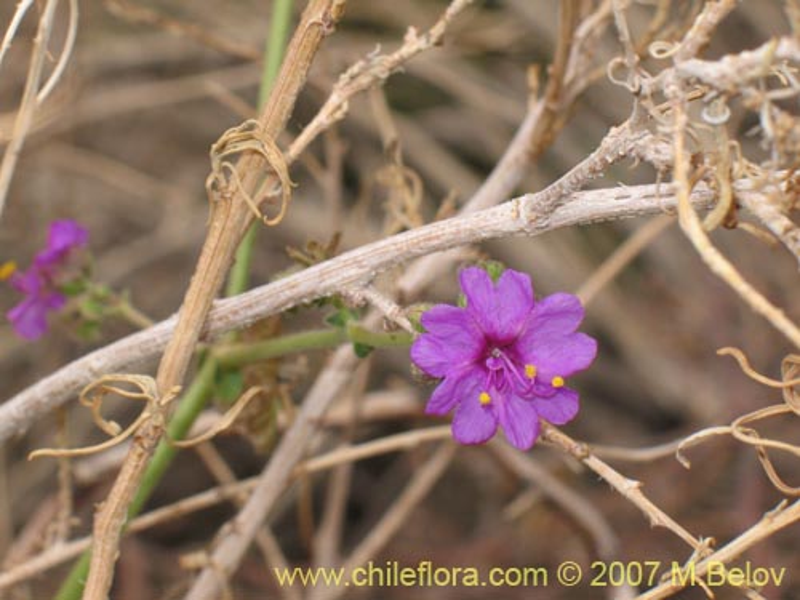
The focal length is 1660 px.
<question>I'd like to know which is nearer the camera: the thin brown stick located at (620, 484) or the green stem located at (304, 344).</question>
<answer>thin brown stick</answer>
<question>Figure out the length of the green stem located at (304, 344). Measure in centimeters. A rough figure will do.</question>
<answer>2</answer>
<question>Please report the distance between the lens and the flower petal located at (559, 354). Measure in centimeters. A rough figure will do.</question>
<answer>17</answer>
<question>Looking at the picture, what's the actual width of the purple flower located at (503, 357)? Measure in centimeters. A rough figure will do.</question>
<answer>2</answer>
